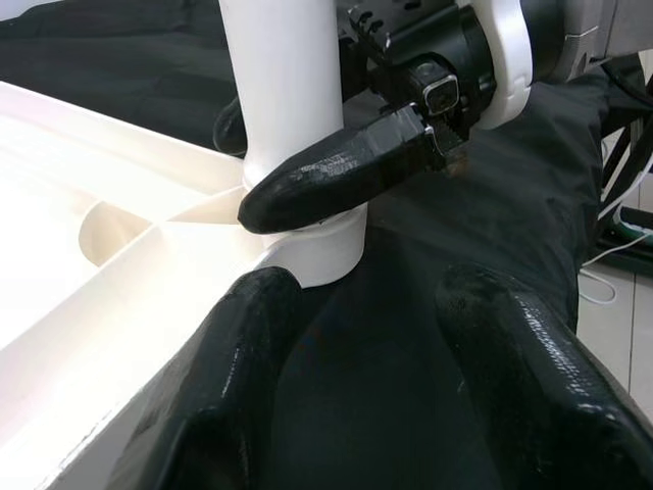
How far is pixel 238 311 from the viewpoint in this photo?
0.242 ft

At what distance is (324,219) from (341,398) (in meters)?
0.074

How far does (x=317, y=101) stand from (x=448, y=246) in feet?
0.384

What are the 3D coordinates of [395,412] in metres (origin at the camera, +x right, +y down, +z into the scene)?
(0.025, 0.066, 0.164)

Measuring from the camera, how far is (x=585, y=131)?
0.973ft

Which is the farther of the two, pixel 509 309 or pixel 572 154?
pixel 572 154

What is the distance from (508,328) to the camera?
6.9 centimetres

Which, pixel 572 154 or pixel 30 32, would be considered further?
pixel 30 32

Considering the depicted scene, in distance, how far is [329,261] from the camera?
0.185m

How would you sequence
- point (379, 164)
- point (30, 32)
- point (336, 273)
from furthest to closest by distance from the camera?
point (30, 32) > point (336, 273) > point (379, 164)

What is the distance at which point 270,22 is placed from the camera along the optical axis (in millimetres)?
129

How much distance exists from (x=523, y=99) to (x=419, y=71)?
0.041 meters

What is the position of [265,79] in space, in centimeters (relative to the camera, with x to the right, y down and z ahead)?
(-2.2, -5.5, 13.9)

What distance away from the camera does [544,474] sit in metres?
0.062

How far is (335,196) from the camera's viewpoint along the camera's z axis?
130 mm

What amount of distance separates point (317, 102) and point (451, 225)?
0.122 metres

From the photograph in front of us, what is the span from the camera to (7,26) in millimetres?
476

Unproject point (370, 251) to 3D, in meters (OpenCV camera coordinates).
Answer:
(0.020, 0.004, 0.223)

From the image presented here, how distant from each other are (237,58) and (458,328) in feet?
0.372

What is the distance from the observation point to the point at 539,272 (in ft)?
0.694

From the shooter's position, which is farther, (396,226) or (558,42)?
(396,226)

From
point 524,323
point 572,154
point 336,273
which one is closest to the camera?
point 524,323

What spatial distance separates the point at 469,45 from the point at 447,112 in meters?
0.023
